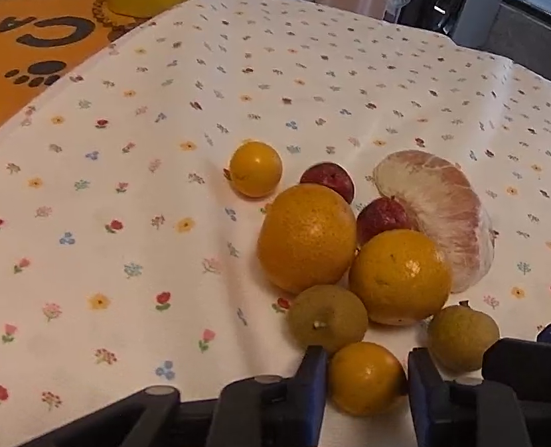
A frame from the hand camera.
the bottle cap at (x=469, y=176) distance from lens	no bottle cap visible
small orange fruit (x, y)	(x=366, y=378)
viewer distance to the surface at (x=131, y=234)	20 centimetres
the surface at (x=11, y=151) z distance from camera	23 centimetres
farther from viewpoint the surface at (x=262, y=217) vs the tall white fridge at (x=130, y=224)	not in view
